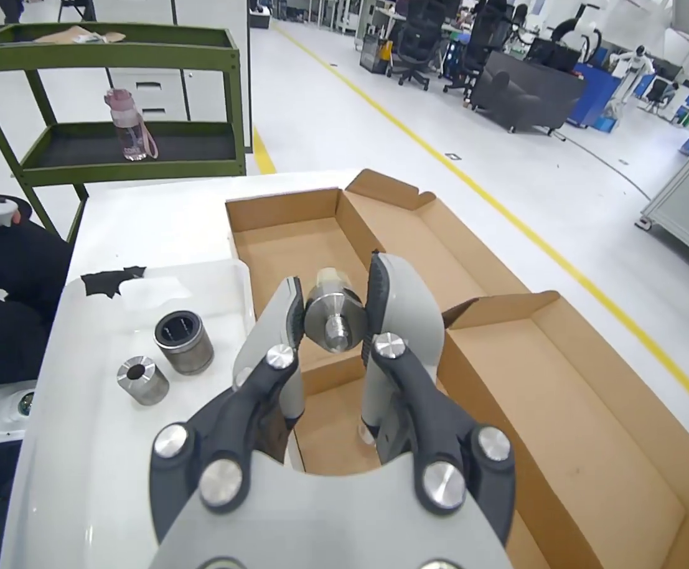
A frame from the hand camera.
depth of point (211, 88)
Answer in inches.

Measured from the camera, point (211, 88) is 64.9 inches away.

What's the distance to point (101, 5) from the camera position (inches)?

From the lens, point (101, 5) is about 45.9 inches away.

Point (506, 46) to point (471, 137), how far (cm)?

Between point (506, 46) and point (471, 137), the distance is 142.3 centimetres.

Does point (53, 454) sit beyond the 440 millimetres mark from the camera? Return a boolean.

false

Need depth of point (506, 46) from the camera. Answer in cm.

The depth of point (506, 46) is 294.5 centimetres.

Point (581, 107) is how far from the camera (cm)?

The distance from the camera to point (581, 107) is 313.1 centimetres.

